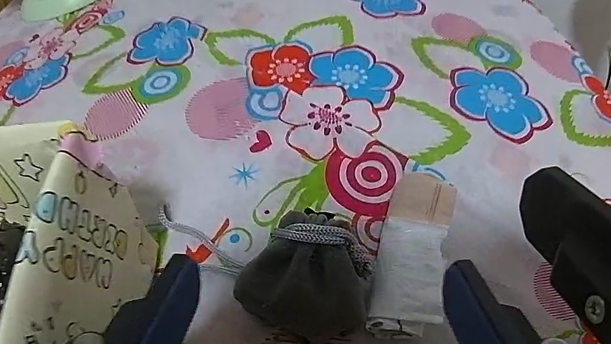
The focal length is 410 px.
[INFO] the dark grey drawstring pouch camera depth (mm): 164
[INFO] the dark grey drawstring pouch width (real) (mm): 50
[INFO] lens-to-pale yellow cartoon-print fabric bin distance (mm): 131
